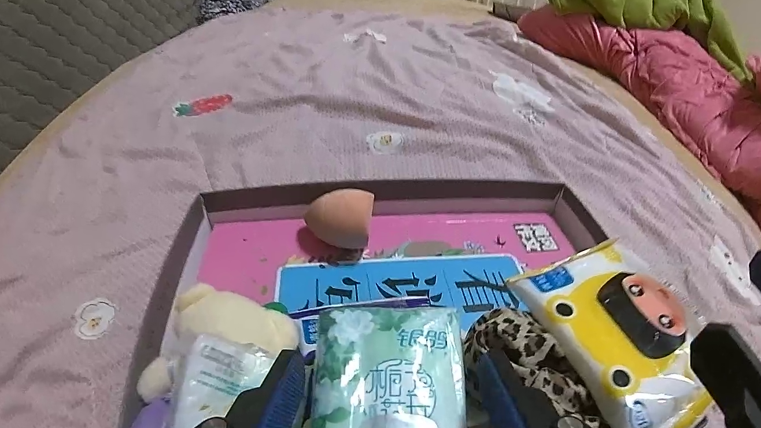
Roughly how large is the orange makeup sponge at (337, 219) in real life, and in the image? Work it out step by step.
Real size ≈ 3.7 cm
Endpoints: (333, 245), (342, 189)
Size in pixels = √((342 − 333)² + (245 − 189)²) = 57 px
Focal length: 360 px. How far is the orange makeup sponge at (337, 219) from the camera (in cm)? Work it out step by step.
Depth = focal length × real size / size in pixels = 360 × 3.7 / 57 = 23.4 cm
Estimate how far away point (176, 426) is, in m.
0.09
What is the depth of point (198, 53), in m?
0.48
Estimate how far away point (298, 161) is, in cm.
30.5
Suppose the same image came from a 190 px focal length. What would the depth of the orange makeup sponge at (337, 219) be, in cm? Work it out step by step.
Depth = focal length × real size / size in pixels = 190 × 3.7 / 57 = 12.3 cm
